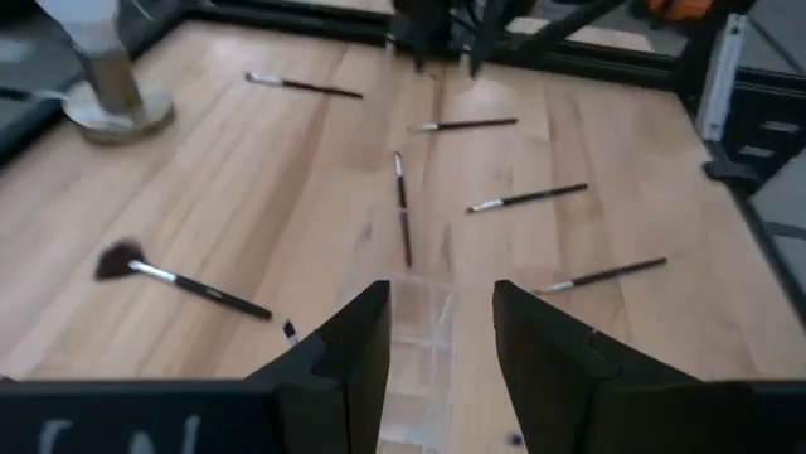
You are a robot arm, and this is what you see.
Q: For alignment with the handle near (219, 296), is a left correction of the hand required? Return a boolean.
A: true
Q: Sideways adjustment for the makeup brush near (121, 262)?
A: left 23.9 centimeters
Q: The handle near (219, 296): still ahead of the fingertips after they advance 29 centimeters in the direction they face? Return a boolean.
A: false
Q: Give the depth of the makeup brush near (121, 262) relative to the camera.
A: 32.4 centimeters
